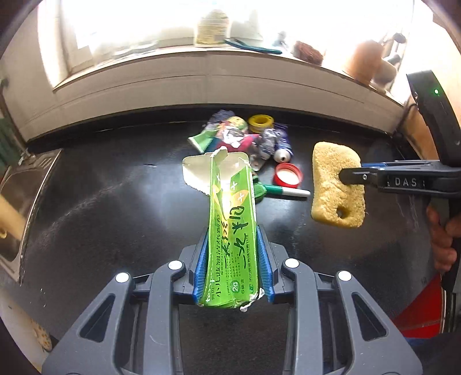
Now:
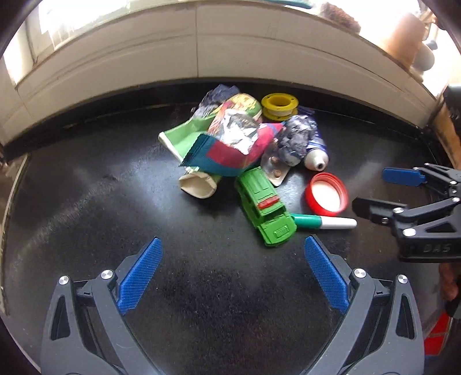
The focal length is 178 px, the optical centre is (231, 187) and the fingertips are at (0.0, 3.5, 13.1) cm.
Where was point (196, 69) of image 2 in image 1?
[205, 98]
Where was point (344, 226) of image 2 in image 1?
[300, 194]
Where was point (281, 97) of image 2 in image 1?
[262, 117]
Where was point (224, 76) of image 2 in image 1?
[224, 103]
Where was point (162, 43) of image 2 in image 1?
[182, 79]
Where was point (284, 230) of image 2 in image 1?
[258, 191]
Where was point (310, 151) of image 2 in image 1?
[277, 150]
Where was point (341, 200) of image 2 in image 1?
[299, 179]
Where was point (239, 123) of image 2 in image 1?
[233, 134]
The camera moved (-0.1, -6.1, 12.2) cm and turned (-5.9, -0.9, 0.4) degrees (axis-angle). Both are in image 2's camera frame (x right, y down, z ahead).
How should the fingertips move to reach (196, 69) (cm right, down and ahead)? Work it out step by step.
Match in image 1: (205, 98)
Lens distortion: too large to triangulate
Depth ≈ 23.0 cm
Right of the camera ≈ -5.5 cm
Down from the camera ≈ -18.4 cm
From the fingertips = (right, down, depth) − fingertips = (-5.5, -18.4, 23.0) − (0.0, 3.5, 13.1) = (-5.5, -21.9, 9.9) cm
Between the fingers? no
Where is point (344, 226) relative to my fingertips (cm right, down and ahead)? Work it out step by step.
Match in image 1: (300, 194)
Lens distortion: too large to triangulate
Depth ≈ 16.5 cm
Right of the camera ≈ 12.6 cm
Down from the camera ≈ 4.3 cm
From the fingertips = (right, down, depth) − fingertips = (12.6, 4.3, 16.5) − (0.0, 3.5, 13.1) = (12.6, 0.8, 3.4) cm
Between the fingers? no
